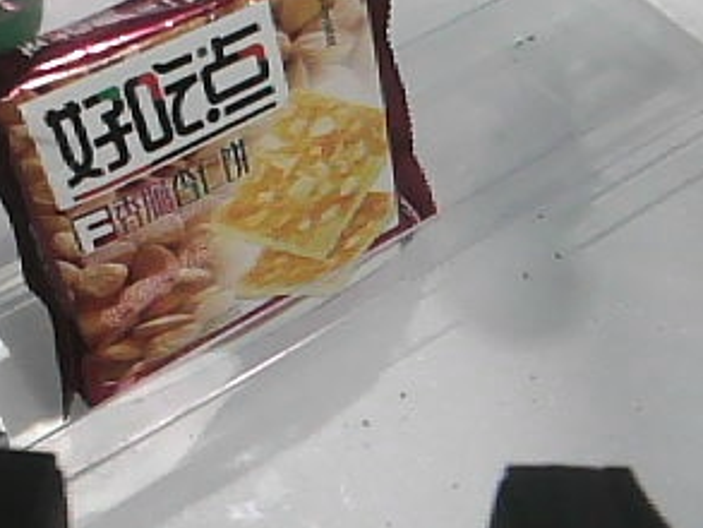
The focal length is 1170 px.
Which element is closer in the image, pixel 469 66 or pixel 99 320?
pixel 99 320

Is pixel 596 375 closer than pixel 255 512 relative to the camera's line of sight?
No

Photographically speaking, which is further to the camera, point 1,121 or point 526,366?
point 526,366

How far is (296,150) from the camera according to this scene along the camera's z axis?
0.371 m

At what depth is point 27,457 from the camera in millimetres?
111

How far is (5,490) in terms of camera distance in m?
0.105

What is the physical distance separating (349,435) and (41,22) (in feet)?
0.545

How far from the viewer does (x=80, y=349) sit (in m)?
0.359

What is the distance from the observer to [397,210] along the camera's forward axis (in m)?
0.415

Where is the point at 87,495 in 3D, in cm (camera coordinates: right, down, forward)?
(-8.6, 7.5, 37.9)

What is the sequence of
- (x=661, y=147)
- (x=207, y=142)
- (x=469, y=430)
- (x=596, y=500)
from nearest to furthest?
(x=596, y=500) < (x=207, y=142) < (x=469, y=430) < (x=661, y=147)

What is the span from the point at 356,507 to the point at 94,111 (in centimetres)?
15.2

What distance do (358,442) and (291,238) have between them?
0.236 feet

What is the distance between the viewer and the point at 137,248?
35.1 centimetres

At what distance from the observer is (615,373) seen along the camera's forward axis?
415 millimetres

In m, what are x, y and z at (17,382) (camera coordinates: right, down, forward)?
(-0.116, 0.041, 0.403)

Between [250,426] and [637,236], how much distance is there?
165 mm

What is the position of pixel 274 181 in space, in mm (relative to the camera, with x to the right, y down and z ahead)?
(-24, -26, 371)

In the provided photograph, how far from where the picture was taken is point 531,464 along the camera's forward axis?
0.357 metres

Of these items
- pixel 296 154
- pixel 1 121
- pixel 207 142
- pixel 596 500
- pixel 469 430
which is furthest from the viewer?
pixel 469 430

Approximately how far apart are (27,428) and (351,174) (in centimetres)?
13.9

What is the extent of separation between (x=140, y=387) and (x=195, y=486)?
0.121ft

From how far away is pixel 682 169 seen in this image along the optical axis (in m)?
0.474
